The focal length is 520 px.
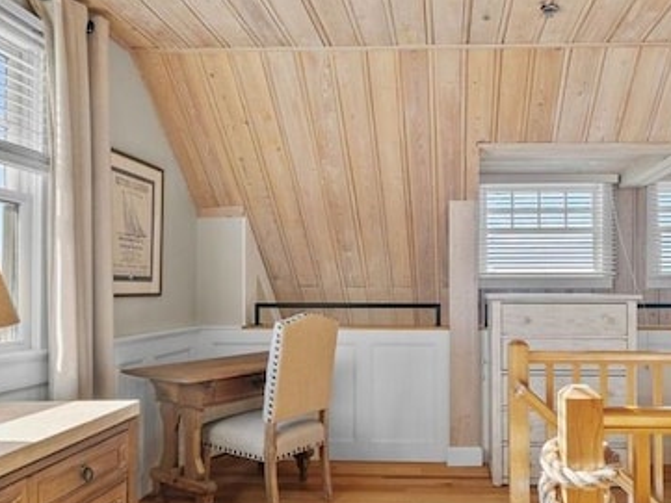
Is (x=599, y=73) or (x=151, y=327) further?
(x=151, y=327)

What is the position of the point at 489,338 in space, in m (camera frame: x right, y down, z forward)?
(0.91, 0.51, 2.89)

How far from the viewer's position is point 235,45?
2791 millimetres

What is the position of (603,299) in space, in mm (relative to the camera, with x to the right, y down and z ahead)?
(1489, 266, 2653)

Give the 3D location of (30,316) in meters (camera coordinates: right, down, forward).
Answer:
(-1.19, 0.28, 2.31)

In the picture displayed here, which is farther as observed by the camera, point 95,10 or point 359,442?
point 359,442

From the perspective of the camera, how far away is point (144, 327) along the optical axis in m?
3.02

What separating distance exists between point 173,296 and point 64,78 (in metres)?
1.42

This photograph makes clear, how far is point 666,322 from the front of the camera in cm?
364

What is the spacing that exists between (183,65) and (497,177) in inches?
89.4

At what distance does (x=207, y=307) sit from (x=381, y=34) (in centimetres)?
205

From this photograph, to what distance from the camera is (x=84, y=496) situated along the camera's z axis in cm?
164

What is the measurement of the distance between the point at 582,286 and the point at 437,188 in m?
1.54

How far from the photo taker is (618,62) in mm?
2513

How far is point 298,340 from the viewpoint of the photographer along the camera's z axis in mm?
2502

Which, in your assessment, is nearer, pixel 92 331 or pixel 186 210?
pixel 92 331

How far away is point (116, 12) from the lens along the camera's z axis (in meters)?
2.58

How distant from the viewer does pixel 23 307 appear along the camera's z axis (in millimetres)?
2296

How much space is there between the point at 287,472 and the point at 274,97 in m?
2.19

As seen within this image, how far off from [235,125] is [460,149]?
4.23ft

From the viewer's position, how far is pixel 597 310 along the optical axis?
8.70 feet
